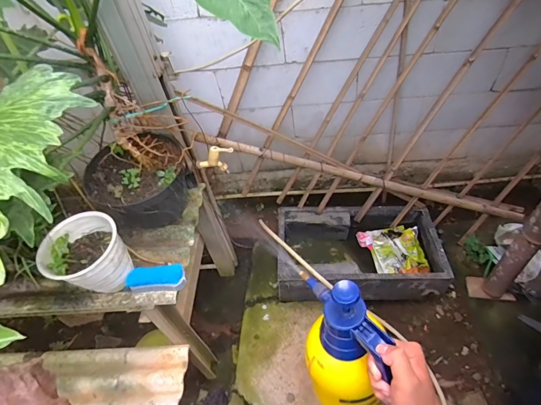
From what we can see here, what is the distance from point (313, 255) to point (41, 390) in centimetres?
129.0

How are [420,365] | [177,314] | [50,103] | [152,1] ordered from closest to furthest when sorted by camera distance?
[420,365] → [50,103] → [177,314] → [152,1]

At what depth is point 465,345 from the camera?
4.594 ft

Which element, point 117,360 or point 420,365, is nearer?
point 420,365

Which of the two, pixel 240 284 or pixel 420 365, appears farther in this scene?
pixel 240 284

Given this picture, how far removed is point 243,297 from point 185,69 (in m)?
1.097

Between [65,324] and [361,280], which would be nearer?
[361,280]

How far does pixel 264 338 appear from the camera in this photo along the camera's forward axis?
4.958 ft

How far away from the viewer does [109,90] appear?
97.4cm

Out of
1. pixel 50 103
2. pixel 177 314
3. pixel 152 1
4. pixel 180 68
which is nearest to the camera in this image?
pixel 50 103

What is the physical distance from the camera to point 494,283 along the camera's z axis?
1417 millimetres

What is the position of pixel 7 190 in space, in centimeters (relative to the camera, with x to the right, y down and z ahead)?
(-34.6, -1.6, 49.8)

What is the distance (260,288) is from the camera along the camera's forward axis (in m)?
1.733

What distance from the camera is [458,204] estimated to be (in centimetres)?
158.4

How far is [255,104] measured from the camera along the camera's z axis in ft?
5.261

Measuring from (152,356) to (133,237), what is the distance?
388 millimetres

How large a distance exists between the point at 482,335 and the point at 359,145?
100.5cm

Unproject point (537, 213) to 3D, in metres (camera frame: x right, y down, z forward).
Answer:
(0.912, 0.038, 1.091)

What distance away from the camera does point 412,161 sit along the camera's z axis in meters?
1.792

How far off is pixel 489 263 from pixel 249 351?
1.139 metres

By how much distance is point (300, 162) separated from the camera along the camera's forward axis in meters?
1.587

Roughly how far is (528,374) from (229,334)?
4.216ft

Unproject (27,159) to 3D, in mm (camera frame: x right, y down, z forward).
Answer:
(-332, -59, 513)
